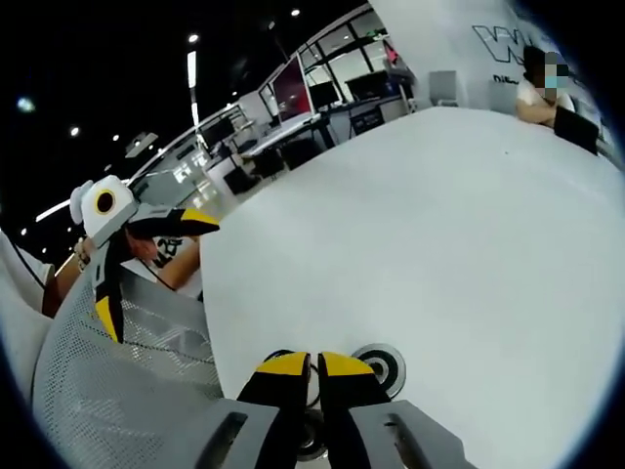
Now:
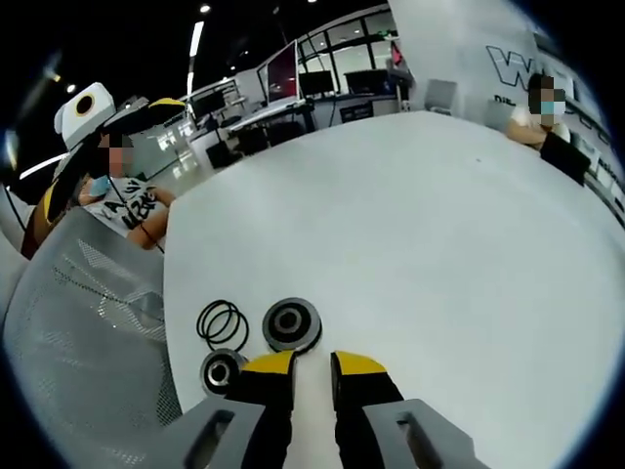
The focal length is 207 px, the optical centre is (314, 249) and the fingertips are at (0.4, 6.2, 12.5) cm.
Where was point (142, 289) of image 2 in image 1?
[175, 329]
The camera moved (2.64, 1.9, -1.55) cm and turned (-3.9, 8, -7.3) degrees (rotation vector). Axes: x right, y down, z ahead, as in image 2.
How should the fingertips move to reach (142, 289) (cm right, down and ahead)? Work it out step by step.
In image 1: (175, 329)
Lens distortion: too large to triangulate
Depth ≈ 20.9 cm
Right of the camera ≈ -24.0 cm
Down from the camera ≈ 5.6 cm
Offset = (right, down, depth) - fingertips = (-24.0, 5.6, 20.9) - (0.4, 6.2, 12.5) = (-24.4, -0.6, 8.4) cm
Would the fingertips close on that exact spot? no
